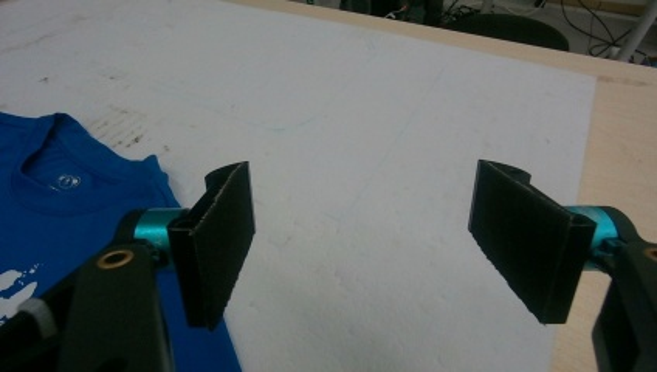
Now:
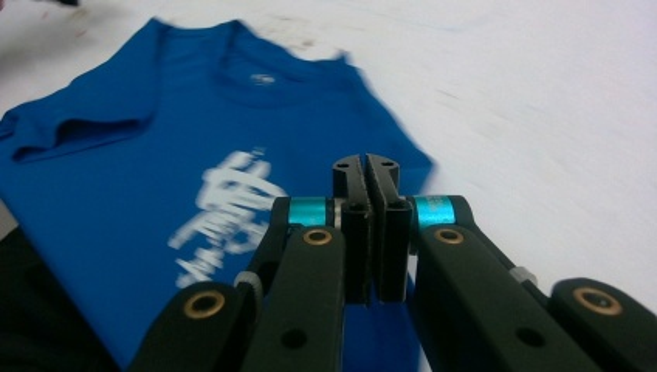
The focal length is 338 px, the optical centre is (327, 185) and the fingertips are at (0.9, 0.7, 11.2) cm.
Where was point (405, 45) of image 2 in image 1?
[229, 145]
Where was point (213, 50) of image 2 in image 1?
[28, 145]
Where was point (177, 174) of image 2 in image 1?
out of view
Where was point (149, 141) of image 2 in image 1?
out of view
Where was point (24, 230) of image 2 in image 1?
out of view
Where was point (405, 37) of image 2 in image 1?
[232, 136]
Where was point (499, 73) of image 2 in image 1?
[309, 178]
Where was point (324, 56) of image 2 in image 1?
[146, 154]
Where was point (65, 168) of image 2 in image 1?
out of view
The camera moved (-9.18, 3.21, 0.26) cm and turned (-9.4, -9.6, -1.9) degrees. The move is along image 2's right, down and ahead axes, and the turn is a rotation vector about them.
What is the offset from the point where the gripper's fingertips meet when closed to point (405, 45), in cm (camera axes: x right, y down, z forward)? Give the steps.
Match in image 1: (229, 145)
Lens distortion: small
Corrected for the turn = (229, 145) rotated by (9.4, 9.6, 1.9) degrees = (288, 87)
Disparity in x = 288 - 405 = -117 px
Pixels from centre = 288 - 327 = -39 px
Depth = (focal length · move right - pixels from centre · move ahead) / disparity = (338 · (-9.18) - (-39) · 0.26) / (-117) = (-3102.84 - (-10.14)) / (-117) = -3092.7 / (-117) = 26.4 cm
Right of the camera = (x - centre x) · depth / focal length = (405 - 327) · 26.4 / 338 = 6.1 cm
Down from the camera = (y - centre y) · depth / focal length = (45 - 185) · 26.4 / 338 = -10.9 cm
From the fingertips = (right, down, depth) - fingertips = (6.1, -10.9, 26.4) - (0.9, 0.7, 11.2) = (5.2, -11.6, 15.2) cm
Between the fingers? no
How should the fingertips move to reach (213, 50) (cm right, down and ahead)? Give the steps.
Match in image 1: (28, 145)
Lens distortion: small
Corrected for the turn = (28, 145) rotated by (9.4, 9.6, 1.9) degrees = (111, 87)
Disparity in x = 111 - 213 = -102 px
Pixels from centre = 111 - 327 = -216 px
Depth = (focal length · move right - pixels from centre · move ahead) / disparity = (338 · (-9.18) - (-216) · 0.26) / (-102) = (-3102.84 - (-56.16)) / (-102) = -3046.68 / (-102) = 29.9 cm
Right of the camera ≈ -10.2 cm
Down from the camera ≈ -12.0 cm
From the fingertips = (right, down, depth) - fingertips = (-10.2, -12.0, 29.9) - (0.9, 0.7, 11.2) = (-11.1, -12.7, 18.7) cm
Between the fingers? no
